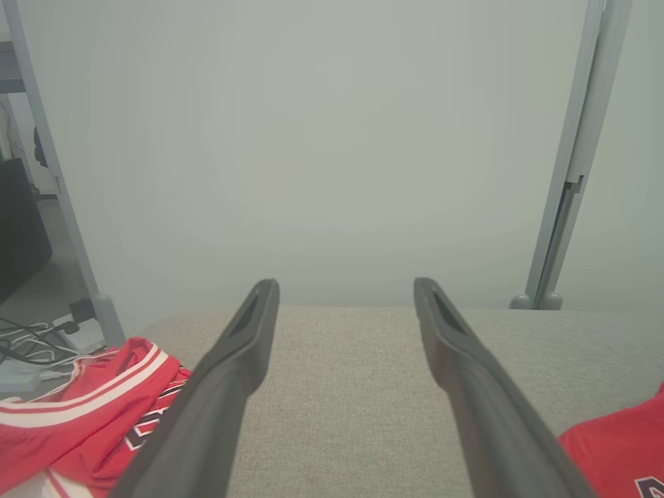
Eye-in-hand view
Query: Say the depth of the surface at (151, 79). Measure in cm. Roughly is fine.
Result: 61 centimeters.
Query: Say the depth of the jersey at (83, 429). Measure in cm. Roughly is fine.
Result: 23 centimeters.
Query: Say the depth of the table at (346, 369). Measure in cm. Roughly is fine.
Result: 34 centimeters.
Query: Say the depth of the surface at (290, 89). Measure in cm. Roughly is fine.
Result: 61 centimeters.
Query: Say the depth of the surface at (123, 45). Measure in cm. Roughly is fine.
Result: 59 centimeters.
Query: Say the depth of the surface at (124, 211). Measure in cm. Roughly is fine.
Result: 70 centimeters.
